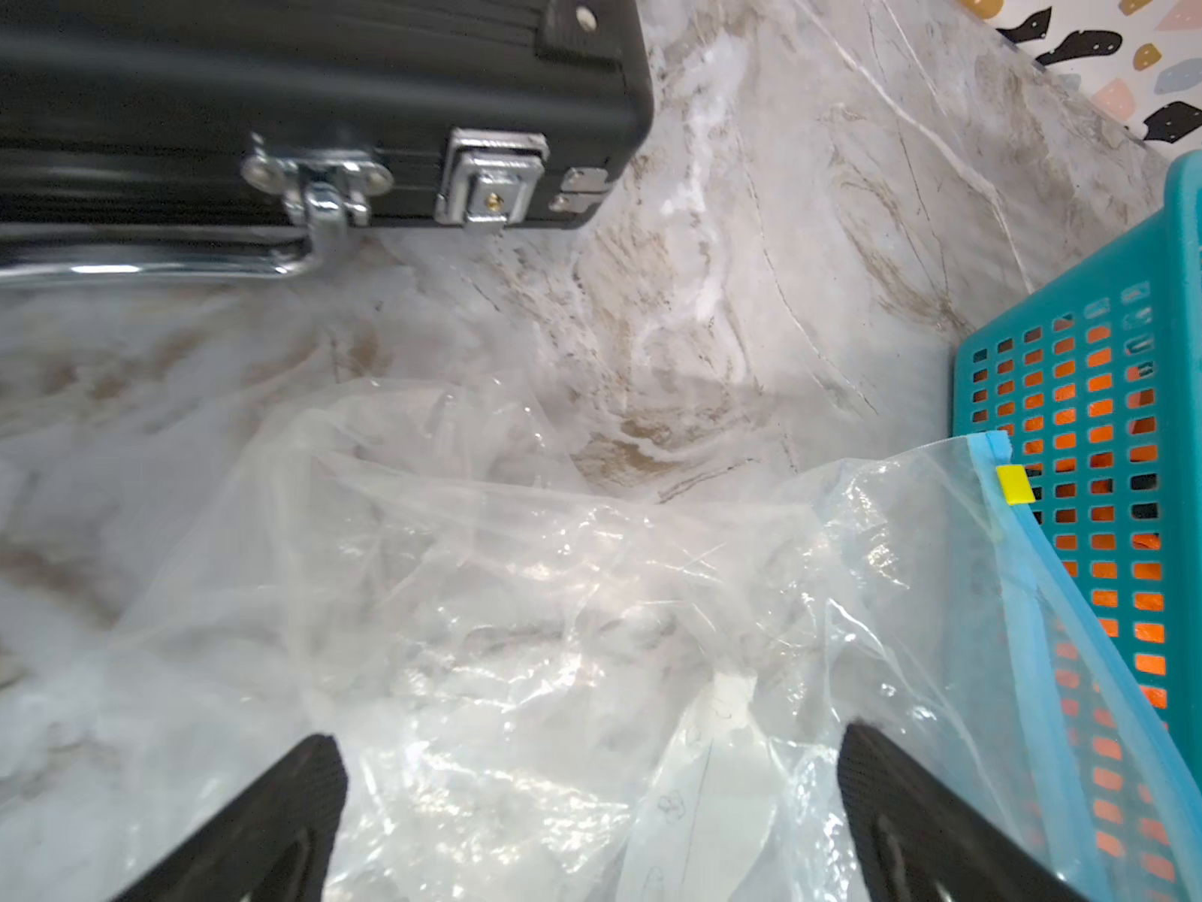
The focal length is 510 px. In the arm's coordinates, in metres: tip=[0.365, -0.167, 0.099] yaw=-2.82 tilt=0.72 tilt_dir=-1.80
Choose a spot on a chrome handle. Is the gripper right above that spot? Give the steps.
Chrome handle: at (7, 264)
Where the gripper would land: (485, 659)
Gap right in the picture ≈ -0.125 m
Gap up in the picture ≈ 0.102 m
Picture right, in the arm's axes = (cos(yaw), sin(yaw)) = (cos(-2.82), sin(-2.82)) = (-0.949, -0.316)
Picture up, in the arm's axes = (-sin(yaw), cos(yaw)) = (0.316, -0.949)
Move = gap right × picture right + gap up × picture up = -0.125 × (-0.949, -0.316) + 0.102 × (0.316, -0.949) = (0.151, -0.057) m
Goal = tip + move = (0.365, -0.167) + (0.151, -0.057) = (0.516, -0.224) m
Length of the move = √(0.151² + (-0.057)²) = 0.161 m
Lined up (within 0.02 m)? 0.161 ≥ 0.02, so no
